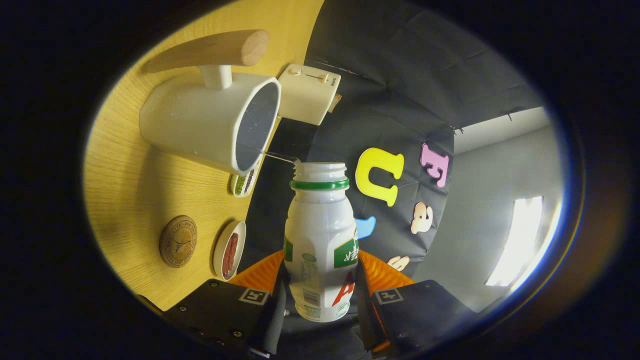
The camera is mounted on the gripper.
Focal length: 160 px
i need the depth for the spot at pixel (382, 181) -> Roughly 94.8 cm from the viewpoint.
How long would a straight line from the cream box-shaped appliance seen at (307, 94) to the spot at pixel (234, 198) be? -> Straight line: 41.8 cm.
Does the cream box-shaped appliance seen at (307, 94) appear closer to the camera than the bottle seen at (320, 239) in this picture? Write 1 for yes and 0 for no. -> 0
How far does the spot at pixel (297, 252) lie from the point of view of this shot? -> Around 9.9 cm.
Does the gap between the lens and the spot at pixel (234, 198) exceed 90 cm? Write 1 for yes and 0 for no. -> 0
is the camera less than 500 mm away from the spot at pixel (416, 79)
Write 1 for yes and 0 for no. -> 0
